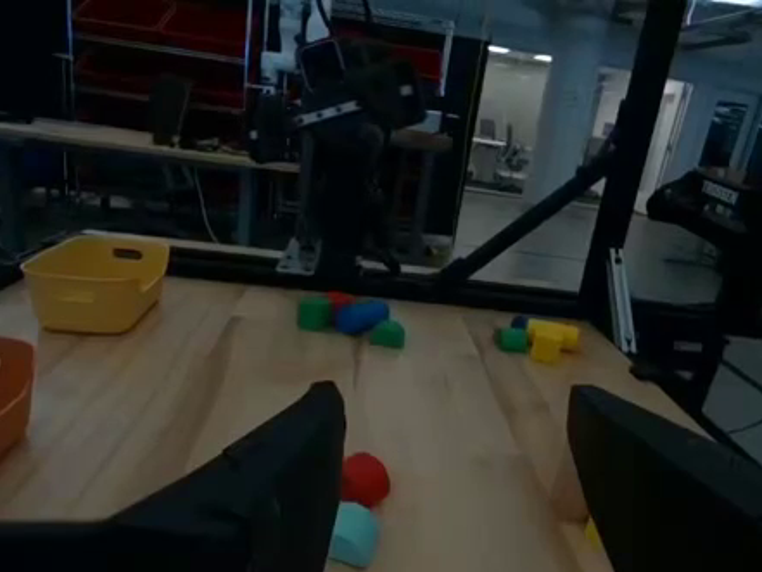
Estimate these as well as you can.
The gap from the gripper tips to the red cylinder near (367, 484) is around 27.1 centimeters.
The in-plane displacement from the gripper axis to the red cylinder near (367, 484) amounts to 4.2 centimeters left and 17.0 centimeters down.
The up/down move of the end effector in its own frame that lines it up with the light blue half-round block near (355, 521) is 16.6 centimeters down.
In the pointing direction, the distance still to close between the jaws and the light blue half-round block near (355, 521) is 16.7 centimeters.
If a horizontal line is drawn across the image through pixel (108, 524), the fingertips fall above it.
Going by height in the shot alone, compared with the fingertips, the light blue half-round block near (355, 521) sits lower.
